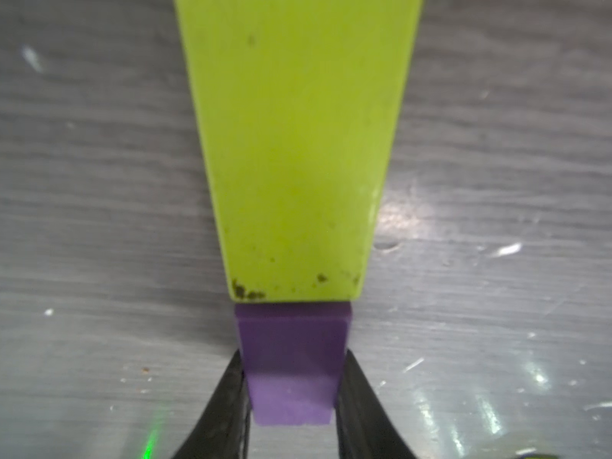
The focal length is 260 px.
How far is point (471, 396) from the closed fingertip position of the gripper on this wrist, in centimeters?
9.0

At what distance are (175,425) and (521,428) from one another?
18.4 centimetres

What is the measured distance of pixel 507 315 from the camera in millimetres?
92

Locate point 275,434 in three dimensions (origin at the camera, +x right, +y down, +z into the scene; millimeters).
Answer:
(-17, 103, 141)

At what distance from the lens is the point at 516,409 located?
136 mm

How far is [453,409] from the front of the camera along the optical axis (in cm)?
13.2

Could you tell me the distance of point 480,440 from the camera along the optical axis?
157 mm

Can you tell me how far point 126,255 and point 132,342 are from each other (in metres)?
0.04

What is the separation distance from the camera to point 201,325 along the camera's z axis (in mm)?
86

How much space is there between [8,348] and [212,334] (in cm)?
7.4

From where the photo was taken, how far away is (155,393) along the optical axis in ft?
0.36

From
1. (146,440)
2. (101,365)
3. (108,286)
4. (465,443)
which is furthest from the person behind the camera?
(465,443)

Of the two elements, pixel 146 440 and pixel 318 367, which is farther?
pixel 146 440

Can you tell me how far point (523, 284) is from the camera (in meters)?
0.08

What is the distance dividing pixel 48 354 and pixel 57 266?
4.8cm

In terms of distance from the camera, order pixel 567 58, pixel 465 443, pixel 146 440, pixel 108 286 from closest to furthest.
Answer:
1. pixel 567 58
2. pixel 108 286
3. pixel 146 440
4. pixel 465 443

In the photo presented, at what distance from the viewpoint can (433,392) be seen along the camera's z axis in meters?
0.12

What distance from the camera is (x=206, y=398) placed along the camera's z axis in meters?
0.11

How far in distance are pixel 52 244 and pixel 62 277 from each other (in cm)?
1.2

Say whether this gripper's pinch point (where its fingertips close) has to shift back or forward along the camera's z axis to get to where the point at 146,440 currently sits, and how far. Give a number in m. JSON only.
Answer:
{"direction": "forward", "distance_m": 0.040}

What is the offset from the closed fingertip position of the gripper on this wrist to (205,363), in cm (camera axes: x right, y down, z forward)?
(-3.3, 0.1, 0.2)

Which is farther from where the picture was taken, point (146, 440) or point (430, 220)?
point (146, 440)

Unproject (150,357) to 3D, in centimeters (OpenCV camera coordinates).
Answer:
(-5.9, 4.5, 9.4)

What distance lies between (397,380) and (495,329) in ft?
0.14

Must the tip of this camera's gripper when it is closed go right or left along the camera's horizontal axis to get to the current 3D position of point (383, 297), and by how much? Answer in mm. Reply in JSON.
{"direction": "right", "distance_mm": 31}

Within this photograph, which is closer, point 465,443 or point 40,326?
point 40,326

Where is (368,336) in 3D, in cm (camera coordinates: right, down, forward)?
(2.2, 3.5, 9.4)
